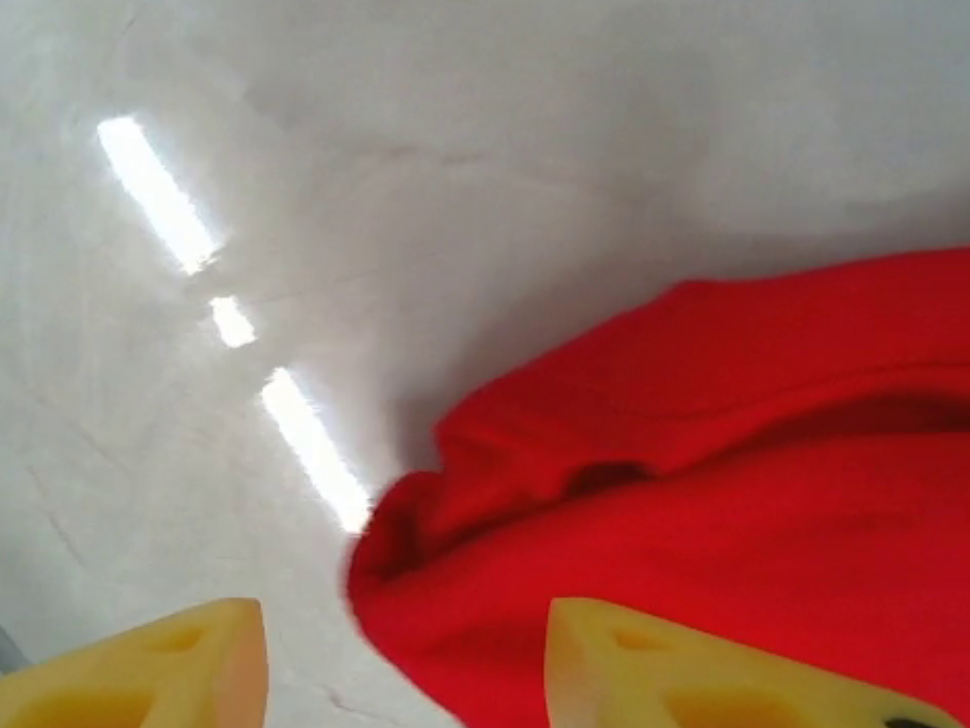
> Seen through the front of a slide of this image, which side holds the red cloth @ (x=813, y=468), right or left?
right
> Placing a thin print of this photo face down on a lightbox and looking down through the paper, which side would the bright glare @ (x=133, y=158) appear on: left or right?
right
